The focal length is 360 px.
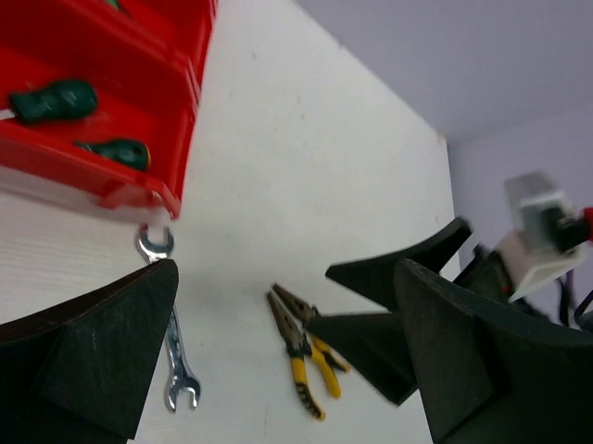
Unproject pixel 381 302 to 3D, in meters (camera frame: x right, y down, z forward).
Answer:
(0.071, 0.066, 0.311)

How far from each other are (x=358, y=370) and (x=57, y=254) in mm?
242

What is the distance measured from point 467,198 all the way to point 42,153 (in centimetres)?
88.2

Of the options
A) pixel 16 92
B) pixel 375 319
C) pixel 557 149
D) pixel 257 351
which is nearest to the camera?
pixel 375 319

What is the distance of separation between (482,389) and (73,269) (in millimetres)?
299

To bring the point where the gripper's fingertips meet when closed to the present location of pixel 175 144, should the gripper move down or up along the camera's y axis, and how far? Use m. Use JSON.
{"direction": "up", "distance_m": 0.091}

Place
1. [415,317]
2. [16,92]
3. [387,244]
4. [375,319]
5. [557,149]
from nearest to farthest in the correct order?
[415,317], [375,319], [16,92], [387,244], [557,149]

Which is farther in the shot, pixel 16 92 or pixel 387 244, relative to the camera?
pixel 387 244

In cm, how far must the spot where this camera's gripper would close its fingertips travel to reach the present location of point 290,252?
30.9

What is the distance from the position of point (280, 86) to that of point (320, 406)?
0.431m

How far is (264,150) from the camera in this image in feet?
1.521

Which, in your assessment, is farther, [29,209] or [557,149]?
[557,149]

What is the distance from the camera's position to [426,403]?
0.115 m

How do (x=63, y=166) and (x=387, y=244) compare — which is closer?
(x=63, y=166)

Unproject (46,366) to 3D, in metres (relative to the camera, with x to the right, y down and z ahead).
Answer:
(-0.052, 0.029, 0.074)

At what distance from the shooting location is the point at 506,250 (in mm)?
226

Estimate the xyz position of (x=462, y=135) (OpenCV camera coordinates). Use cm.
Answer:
(41.6, -23.3, 91.4)

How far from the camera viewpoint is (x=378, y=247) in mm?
606

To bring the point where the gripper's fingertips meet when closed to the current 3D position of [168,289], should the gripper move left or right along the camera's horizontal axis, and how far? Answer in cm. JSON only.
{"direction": "left", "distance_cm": 4.5}

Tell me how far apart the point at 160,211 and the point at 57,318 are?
0.275 meters

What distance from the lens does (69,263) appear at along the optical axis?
0.282 m

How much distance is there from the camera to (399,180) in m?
0.713

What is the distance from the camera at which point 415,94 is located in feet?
2.561

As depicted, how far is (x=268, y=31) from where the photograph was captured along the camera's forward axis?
1.727 feet

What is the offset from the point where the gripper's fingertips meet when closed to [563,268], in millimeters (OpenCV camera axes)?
(156, 7, 53)

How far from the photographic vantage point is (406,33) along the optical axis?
25.00 inches

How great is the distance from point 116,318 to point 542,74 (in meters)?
0.879
